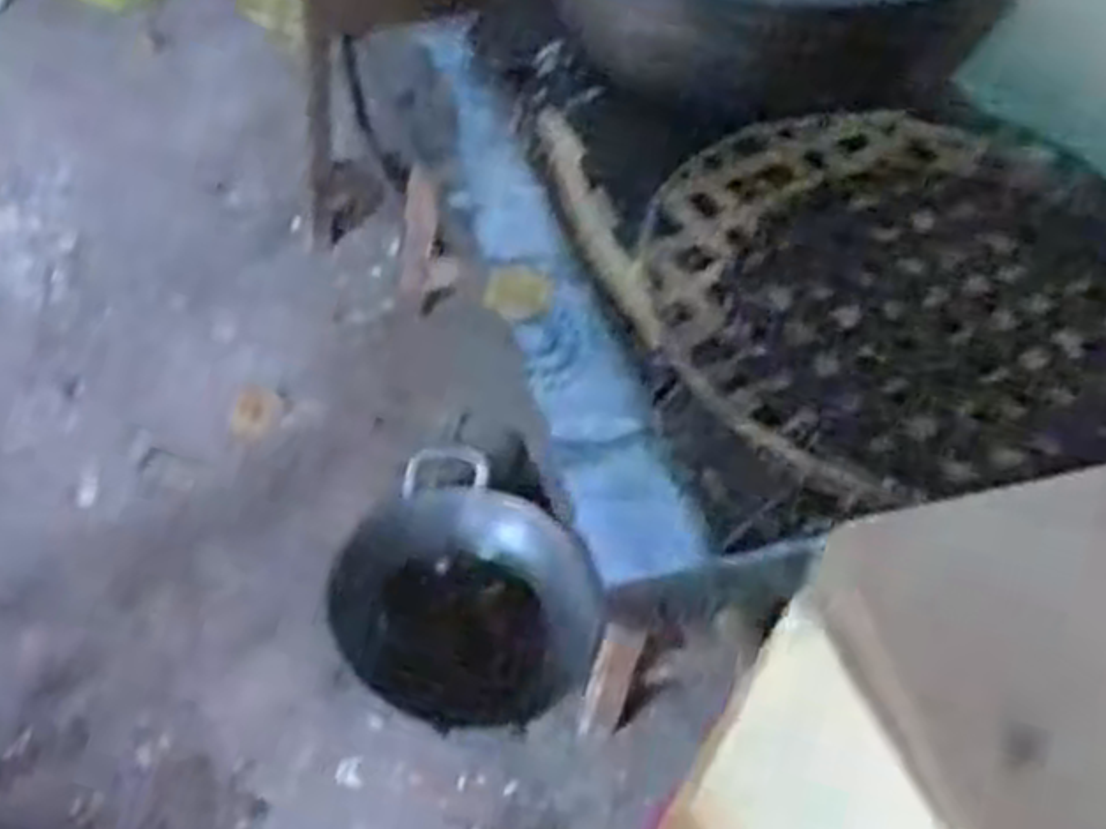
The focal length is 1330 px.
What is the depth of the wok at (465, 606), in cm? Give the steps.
Edge pixels: (367, 512), (569, 694)
Physical size: about 32.2 cm
Apparent size = sqrt((569 - 367)^2 + (694 - 512)^2) = 272 px
Distance = focal length * physical size / apparent size = 1330 * 32.2 / 272 = 157.4 cm
